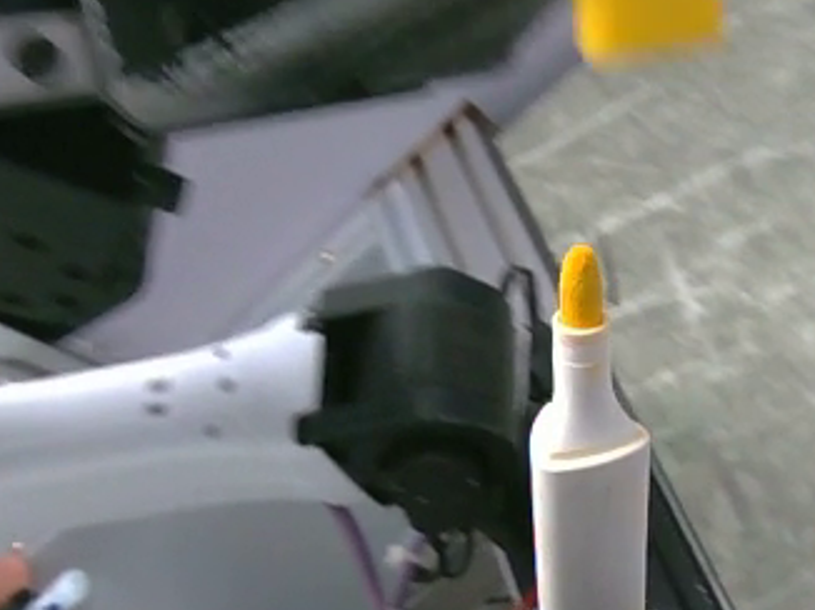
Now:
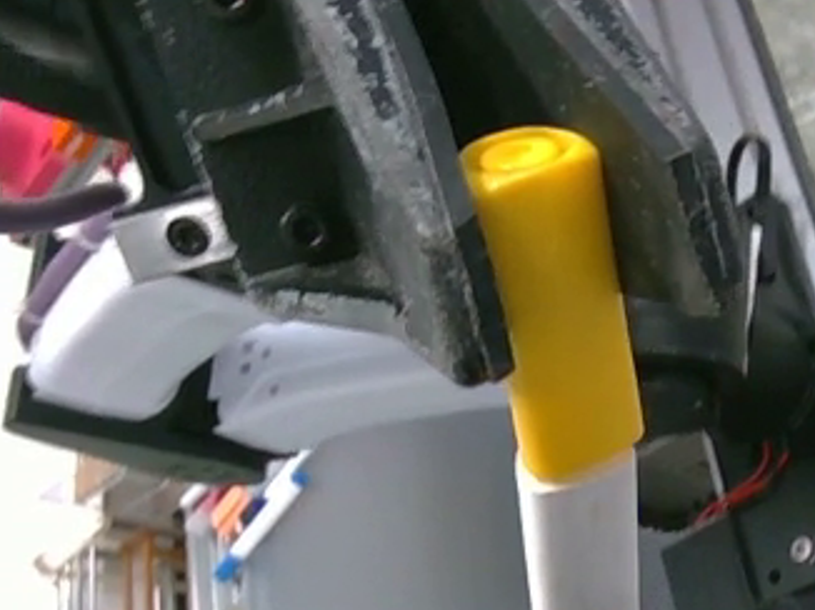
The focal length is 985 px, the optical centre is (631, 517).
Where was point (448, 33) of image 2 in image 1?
moved
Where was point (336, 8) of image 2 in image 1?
out of view
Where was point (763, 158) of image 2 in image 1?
[531, 290]
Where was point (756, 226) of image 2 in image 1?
[530, 352]
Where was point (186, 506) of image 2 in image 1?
out of view
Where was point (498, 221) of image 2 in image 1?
moved
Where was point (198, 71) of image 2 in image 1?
moved
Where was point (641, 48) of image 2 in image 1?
moved
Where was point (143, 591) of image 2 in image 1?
out of view
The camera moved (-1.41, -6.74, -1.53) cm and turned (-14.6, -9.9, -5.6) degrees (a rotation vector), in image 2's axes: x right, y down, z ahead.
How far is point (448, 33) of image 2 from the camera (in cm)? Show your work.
In image 1: it moved, so can't triangulate
Depth by eye ≈ 9.1 cm
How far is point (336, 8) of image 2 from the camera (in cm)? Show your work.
In image 1: out of view, so can't triangulate
Depth by eye ≈ 8.1 cm
